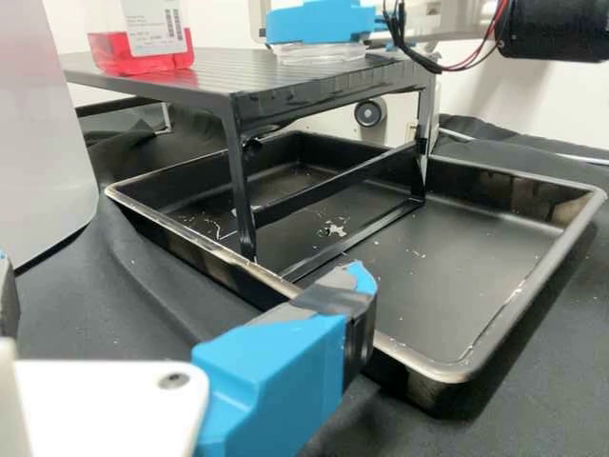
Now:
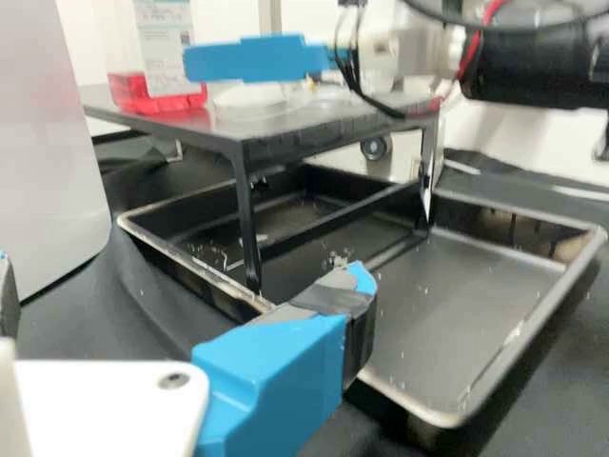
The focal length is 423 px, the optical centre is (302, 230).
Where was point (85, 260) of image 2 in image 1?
[74, 230]
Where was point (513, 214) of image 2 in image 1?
[511, 178]
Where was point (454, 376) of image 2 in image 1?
[453, 337]
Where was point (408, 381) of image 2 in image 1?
[409, 342]
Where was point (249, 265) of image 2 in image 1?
[243, 231]
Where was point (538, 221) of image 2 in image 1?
[537, 183]
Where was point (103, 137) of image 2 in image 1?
[87, 109]
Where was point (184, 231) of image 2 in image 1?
[175, 202]
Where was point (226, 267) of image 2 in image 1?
[219, 236]
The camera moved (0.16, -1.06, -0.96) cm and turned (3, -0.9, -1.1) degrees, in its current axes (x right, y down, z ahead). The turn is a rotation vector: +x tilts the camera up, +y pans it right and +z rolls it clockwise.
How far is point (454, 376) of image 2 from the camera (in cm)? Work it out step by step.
Same point in image 1: (453, 337)
Lens distortion: small
With the camera's turn undone = (453, 337) rotated by (-3, 0.9, 1.1) degrees = (461, 365)
Shift in y = 365 - 376 = -11 px
Pixels from centre = 365 - 230 = 135 px
Depth = (focal length · move down - pixels from centre · move ahead) / shift = (423 · (-1.06) - 135 · (-0.96)) / (-11) = (-448.38 - (-129.6)) / (-11) = -318.78 / (-11) = 29.0 cm
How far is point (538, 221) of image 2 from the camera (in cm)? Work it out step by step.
Same point in image 1: (537, 183)
Lens distortion: small
With the camera's turn undone = (537, 183) rotated by (-3, 0.9, 1.1) degrees = (545, 210)
Shift in y = 210 - 221 = -11 px
Pixels from centre = 210 - 230 = -20 px
Depth = (focal length · move down - pixels from centre · move ahead) / shift = (423 · (-1.06) - (-20) · (-0.96)) / (-11) = (-448.38 - 19.2) / (-11) = -467.58 / (-11) = 42.5 cm
